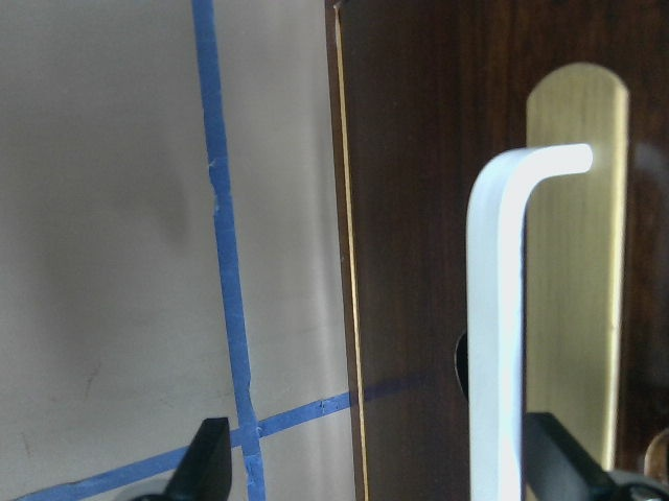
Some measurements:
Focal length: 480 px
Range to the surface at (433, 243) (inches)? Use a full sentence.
The z-distance from the camera to the surface at (433, 243) is 7.9 inches.
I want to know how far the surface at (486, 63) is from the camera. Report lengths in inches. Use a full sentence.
Measured from the camera, the surface at (486, 63) is 6.3 inches away.
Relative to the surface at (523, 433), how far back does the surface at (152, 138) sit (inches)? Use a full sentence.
Along the optical axis, the surface at (152, 138) is offset behind the surface at (523, 433) by 3.7 inches.
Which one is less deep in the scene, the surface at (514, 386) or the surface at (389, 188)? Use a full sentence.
Of the surface at (514, 386) and the surface at (389, 188), nearest the camera position is the surface at (514, 386).
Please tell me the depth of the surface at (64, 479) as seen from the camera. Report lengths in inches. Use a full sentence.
The camera is separated from the surface at (64, 479) by 8.9 inches.
